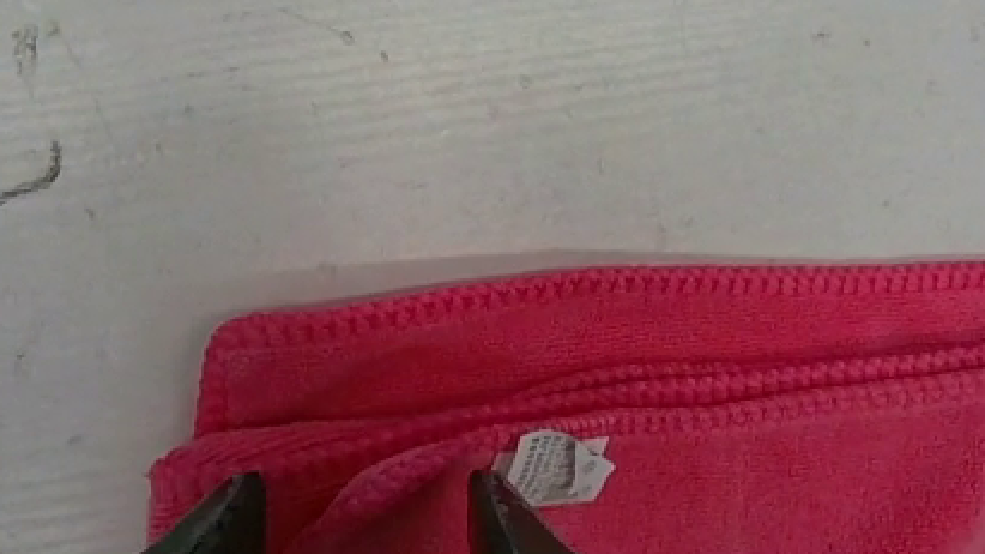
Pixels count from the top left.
With respect to the small white label, is the red towel near (887, 466) on the right or the left as seen in the photo?

right

Is advancing the gripper 6 centimeters enough to take its fingertips past the red towel near (887, 466)? (Y/N)

Y

